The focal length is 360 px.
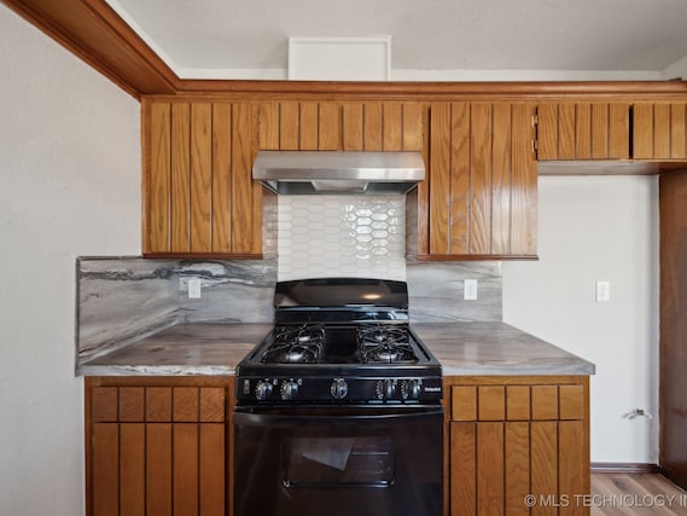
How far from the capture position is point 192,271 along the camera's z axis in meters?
2.15

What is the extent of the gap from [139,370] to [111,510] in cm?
55

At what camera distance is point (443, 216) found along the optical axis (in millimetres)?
1742

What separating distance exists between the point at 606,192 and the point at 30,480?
3009 mm

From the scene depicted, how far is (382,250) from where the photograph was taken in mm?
2088

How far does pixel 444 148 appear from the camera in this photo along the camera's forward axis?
5.69ft

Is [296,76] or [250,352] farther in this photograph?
[296,76]

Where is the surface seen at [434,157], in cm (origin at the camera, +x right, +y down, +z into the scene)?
(45, -50, 174)

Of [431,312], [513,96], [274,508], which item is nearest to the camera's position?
[274,508]

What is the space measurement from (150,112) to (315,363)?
1.45 m

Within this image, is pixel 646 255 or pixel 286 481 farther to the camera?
pixel 646 255

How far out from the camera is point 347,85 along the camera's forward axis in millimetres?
1709

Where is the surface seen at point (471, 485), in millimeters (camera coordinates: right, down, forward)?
(500, 883, 1363)

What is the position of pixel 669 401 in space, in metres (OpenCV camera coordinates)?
(1.97, 0.87, 2.07)

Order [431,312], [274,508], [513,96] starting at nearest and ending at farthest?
[274,508]
[513,96]
[431,312]

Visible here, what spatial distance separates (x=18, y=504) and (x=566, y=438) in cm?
188

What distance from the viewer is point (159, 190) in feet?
5.86

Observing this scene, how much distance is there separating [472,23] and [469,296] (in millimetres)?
1416

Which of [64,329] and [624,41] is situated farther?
[624,41]

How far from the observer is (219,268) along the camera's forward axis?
6.98 feet

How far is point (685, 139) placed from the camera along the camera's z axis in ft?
5.46

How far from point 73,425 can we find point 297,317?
1.04 metres

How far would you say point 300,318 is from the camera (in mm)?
2029
